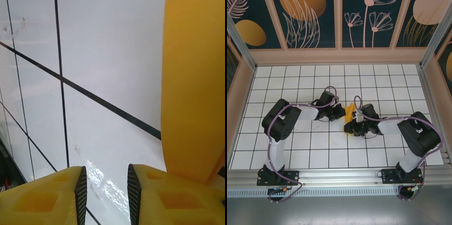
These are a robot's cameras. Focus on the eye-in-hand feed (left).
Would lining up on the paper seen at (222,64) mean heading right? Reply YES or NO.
YES.

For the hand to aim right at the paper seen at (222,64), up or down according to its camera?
up

